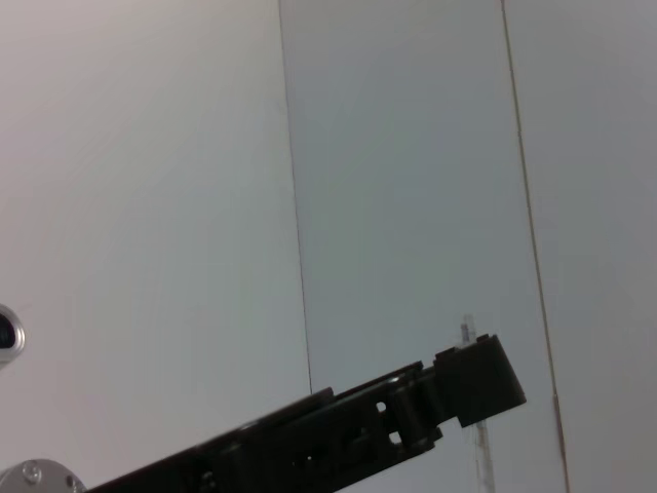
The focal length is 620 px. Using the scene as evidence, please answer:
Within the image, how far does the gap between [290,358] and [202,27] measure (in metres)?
0.440

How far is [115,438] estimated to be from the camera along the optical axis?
693mm

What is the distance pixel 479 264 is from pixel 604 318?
127mm

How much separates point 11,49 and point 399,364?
536mm

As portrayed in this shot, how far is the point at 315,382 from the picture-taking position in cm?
81.4

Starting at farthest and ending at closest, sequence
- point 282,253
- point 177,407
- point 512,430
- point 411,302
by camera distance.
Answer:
point 282,253 > point 177,407 > point 411,302 > point 512,430

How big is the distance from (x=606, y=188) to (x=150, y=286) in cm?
50.3

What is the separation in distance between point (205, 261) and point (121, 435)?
219 millimetres

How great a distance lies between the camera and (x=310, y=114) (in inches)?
31.66

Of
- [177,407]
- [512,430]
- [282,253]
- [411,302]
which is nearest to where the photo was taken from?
[512,430]

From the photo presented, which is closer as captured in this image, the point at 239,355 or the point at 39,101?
the point at 39,101

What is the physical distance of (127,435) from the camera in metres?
0.699

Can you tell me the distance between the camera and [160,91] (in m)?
0.760

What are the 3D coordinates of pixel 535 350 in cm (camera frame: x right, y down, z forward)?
(16.2, 8.2, 50.5)

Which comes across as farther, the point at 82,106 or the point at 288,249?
the point at 288,249

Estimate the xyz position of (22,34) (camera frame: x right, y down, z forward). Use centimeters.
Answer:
(-34.1, -23.4, 68.4)

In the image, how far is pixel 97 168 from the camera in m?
0.711

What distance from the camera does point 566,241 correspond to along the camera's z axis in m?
0.479

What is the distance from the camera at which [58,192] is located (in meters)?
0.688

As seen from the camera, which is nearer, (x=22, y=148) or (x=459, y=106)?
(x=459, y=106)

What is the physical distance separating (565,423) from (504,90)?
0.273 meters

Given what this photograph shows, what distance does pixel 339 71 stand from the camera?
0.744m

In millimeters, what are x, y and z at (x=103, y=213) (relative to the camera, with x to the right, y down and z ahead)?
(-262, -40, 710)
